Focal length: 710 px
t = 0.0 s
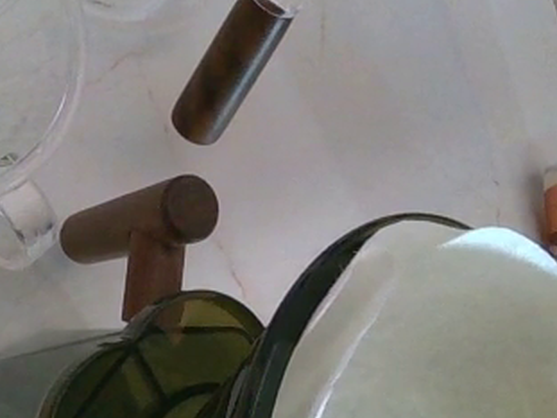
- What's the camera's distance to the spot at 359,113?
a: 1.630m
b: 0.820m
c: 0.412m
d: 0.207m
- c
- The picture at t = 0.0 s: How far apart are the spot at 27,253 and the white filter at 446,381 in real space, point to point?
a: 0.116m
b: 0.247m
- a
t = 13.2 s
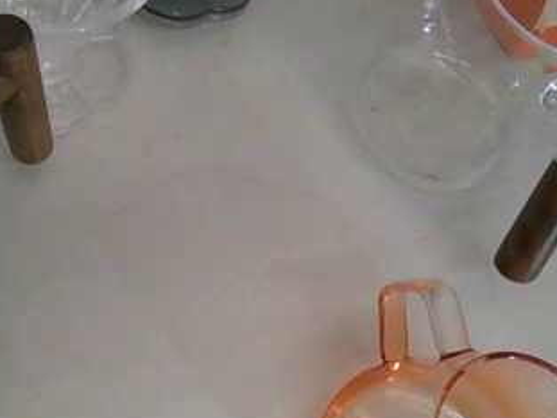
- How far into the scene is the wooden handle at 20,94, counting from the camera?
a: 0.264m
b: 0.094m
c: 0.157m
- a
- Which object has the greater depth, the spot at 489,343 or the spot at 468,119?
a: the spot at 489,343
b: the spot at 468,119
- b
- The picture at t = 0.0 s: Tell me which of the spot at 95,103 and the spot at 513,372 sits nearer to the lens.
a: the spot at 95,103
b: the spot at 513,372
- b
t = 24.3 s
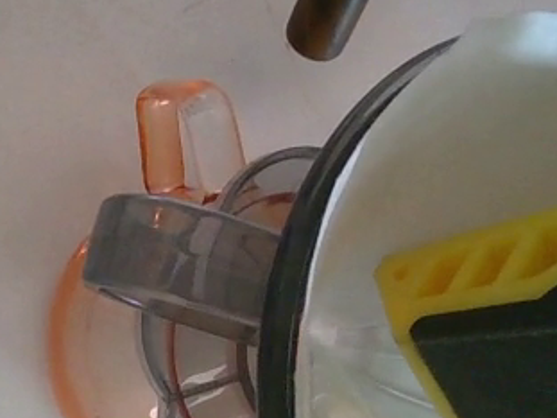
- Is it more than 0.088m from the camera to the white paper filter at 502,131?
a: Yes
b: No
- a
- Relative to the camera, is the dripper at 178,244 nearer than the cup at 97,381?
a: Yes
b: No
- a
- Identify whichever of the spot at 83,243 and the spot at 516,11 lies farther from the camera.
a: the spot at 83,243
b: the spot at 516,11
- b
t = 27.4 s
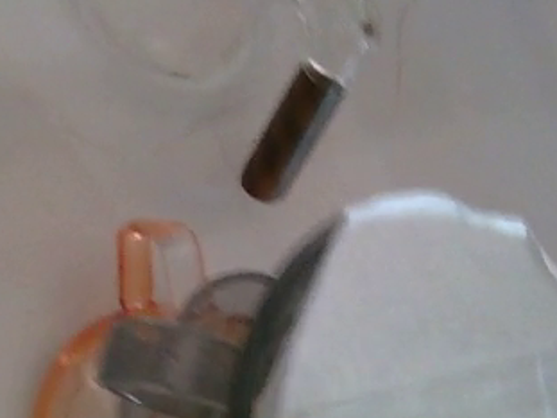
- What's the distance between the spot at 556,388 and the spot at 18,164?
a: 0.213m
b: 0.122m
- a
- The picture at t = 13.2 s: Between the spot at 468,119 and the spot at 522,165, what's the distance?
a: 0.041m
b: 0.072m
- a
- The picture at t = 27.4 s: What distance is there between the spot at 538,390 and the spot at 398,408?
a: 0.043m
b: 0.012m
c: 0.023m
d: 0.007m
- a
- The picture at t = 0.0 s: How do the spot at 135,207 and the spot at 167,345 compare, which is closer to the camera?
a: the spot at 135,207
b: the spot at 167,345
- b
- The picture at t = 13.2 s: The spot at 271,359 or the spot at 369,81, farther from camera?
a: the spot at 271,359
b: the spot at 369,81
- b
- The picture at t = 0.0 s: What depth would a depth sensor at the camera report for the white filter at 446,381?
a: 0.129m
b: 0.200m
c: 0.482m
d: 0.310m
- a
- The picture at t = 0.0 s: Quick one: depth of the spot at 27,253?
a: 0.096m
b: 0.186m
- b
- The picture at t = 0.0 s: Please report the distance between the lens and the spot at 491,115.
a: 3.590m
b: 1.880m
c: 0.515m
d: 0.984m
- c
